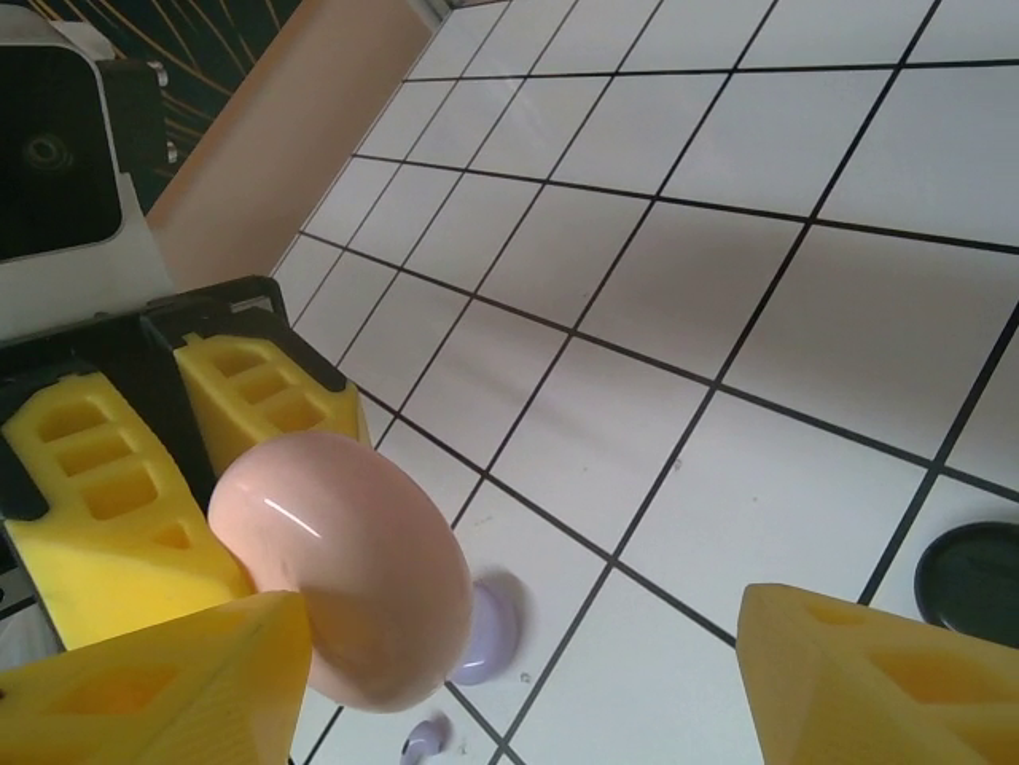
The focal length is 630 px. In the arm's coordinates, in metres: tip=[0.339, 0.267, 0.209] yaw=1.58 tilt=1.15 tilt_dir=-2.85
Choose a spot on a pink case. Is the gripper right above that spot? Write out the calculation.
Pink case: pixel (343, 566)
Where the gripper would land: (811, 735)
Offset right in the image ~ -0.016 m
Offset up in the image ~ 0.005 m
Image right, in the arm's axes = (cos(yaw), sin(yaw)) = (cos(1.58), sin(1.58)) = (-0.009, 1.000)
Image up, in the arm's axes = (-sin(yaw), cos(yaw)) = (-1.000, -0.009)
Move = offset right * image right + offset up * image up = -0.016 * (-0.009, 1.000) + 0.005 * (-1.000, -0.009) = (-0.005, -0.016) m
New position = tip + move = (0.339, 0.267) + (-0.005, -0.016) = (0.334, 0.251) m
Distance to move = sqrt((-0.005)**2 + (-0.016)**2) = 0.017 m
Lined up (within 0.02 m)? 0.017 < 0.02, so yes
